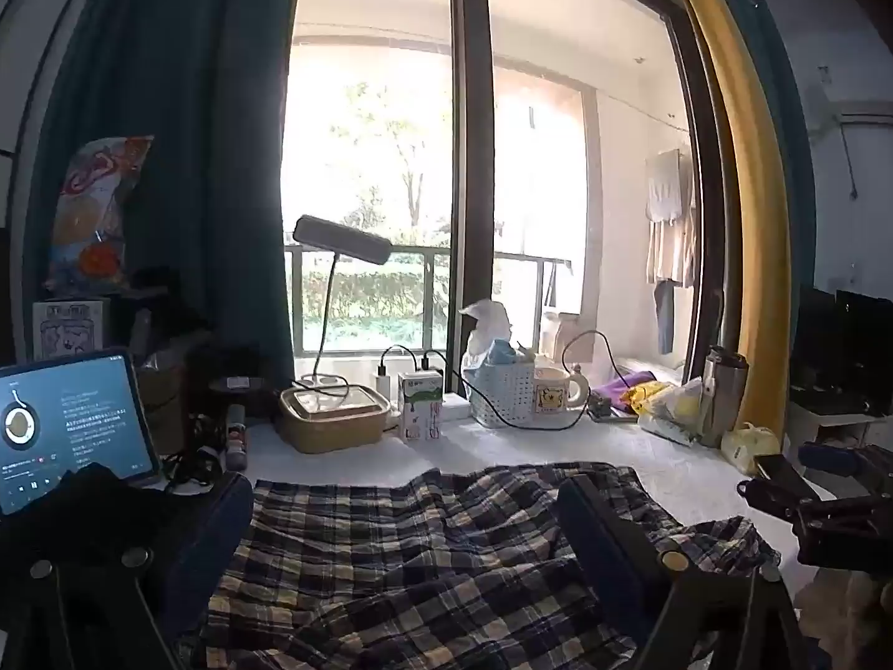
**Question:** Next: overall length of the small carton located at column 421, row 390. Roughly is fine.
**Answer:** Approx. 106 mm.

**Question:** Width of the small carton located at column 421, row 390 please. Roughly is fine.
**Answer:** Approx. 66 mm.

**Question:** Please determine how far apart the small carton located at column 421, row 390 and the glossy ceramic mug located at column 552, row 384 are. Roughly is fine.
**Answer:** Approx. 261 mm.

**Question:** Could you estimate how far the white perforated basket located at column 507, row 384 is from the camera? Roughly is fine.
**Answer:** Approx. 644 mm.

